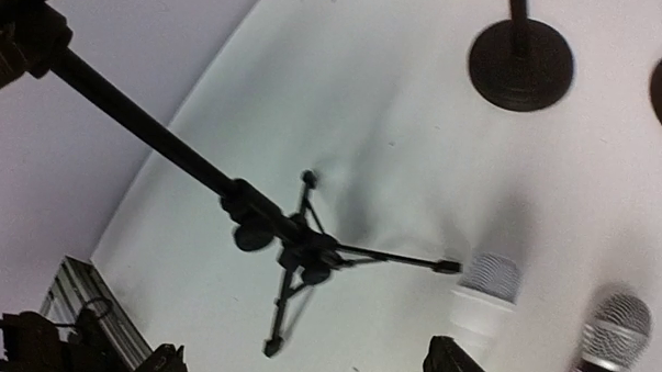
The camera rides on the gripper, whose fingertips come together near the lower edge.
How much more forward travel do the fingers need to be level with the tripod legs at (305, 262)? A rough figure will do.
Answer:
Around 6 in forward.
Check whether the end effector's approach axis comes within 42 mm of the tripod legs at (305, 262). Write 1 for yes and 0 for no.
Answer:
0
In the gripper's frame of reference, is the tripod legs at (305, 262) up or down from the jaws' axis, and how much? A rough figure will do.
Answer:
It's 3 in down.
